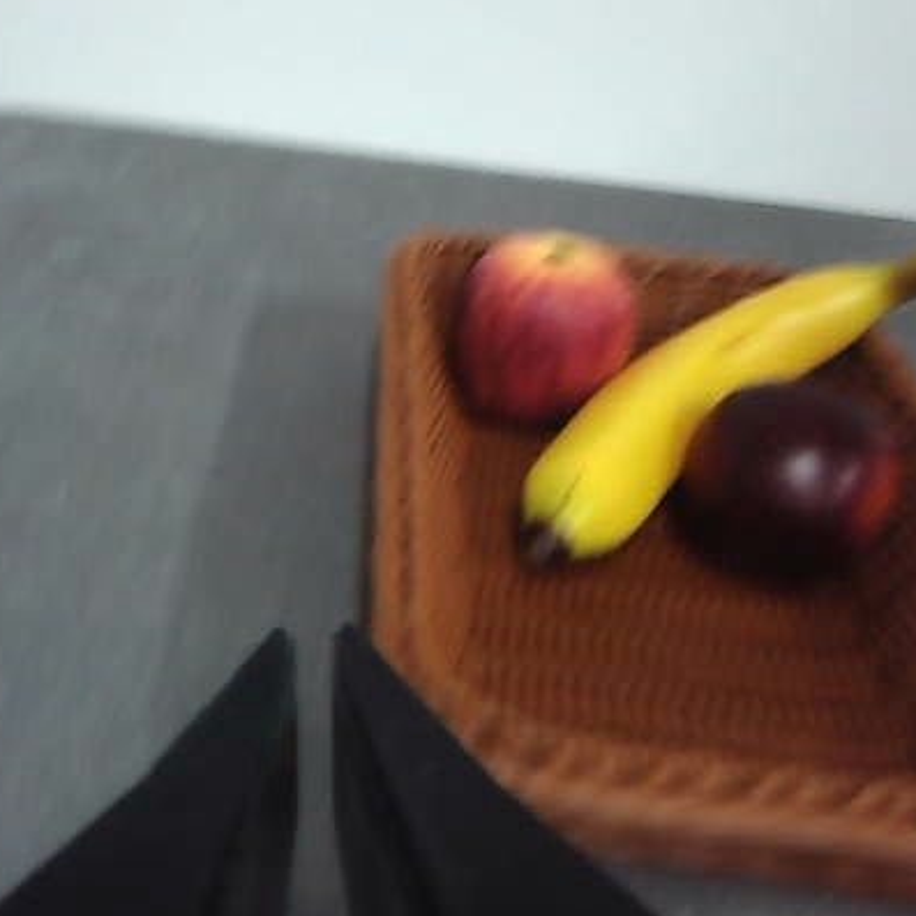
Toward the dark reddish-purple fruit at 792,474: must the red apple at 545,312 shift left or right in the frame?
right
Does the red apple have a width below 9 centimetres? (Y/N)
Y
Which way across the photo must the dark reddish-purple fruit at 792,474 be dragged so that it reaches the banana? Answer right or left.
left
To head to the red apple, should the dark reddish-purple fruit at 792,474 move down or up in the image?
up
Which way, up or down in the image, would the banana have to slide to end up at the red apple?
up
